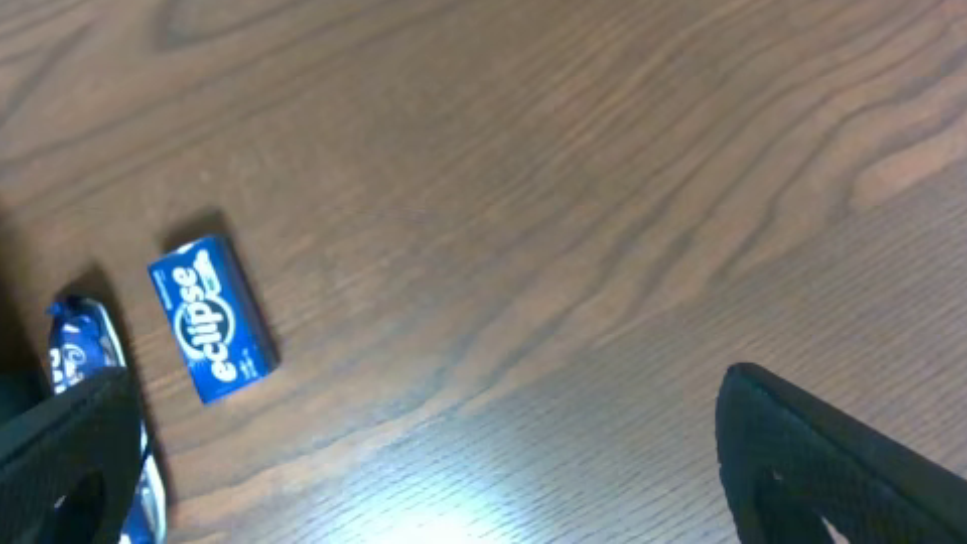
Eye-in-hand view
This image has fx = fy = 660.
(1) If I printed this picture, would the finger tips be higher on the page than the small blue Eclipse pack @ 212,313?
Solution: no
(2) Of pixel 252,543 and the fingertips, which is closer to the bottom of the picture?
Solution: pixel 252,543
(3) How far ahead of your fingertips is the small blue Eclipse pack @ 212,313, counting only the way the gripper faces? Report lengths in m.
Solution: 0.199
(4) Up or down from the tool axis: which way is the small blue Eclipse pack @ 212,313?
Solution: down
